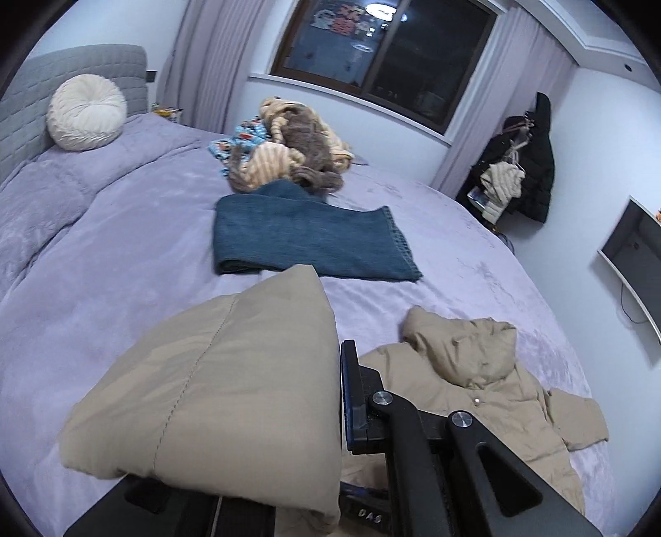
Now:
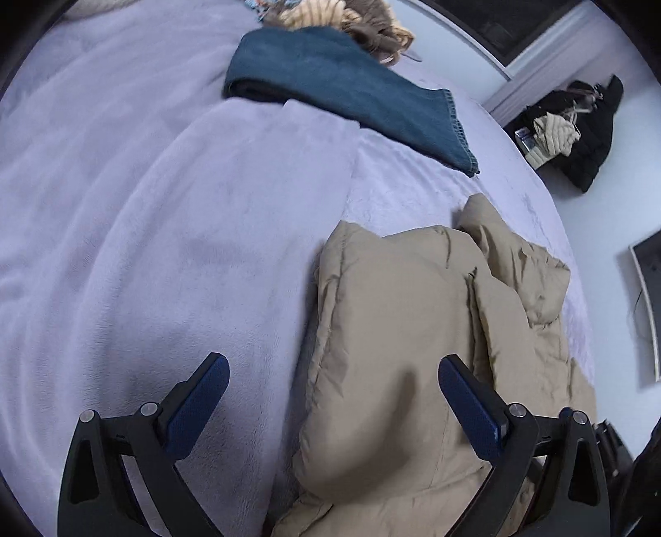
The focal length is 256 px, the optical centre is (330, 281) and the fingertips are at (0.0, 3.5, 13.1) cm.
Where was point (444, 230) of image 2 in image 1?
[385, 349]
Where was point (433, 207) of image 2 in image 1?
[380, 328]
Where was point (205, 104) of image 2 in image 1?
[205, 282]
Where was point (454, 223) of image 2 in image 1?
[400, 335]
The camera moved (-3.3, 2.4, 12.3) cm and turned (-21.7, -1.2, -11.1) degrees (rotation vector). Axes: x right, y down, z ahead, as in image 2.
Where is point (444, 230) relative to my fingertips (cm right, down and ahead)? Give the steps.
Match in image 1: (385, 349)
Lens distortion: too large to triangulate
Estimated depth ~ 21.7 cm
Right of the camera ~ 10.5 cm
Down from the camera ~ -4.7 cm
Offset = (right, down, depth) - fingertips = (10.5, -4.7, 21.7) - (0.0, 3.5, 13.1) = (10.5, -8.2, 8.6) cm
Between the fingers? no
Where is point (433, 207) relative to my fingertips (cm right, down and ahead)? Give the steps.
Match in image 1: (380, 328)
Lens distortion: too large to triangulate
Estimated depth ~ 27.1 cm
Right of the camera ~ 11.9 cm
Down from the camera ~ -8.6 cm
Offset = (right, down, depth) - fingertips = (11.9, -8.6, 27.1) - (0.0, 3.5, 13.1) = (11.9, -12.1, 14.0) cm
Between the fingers? no
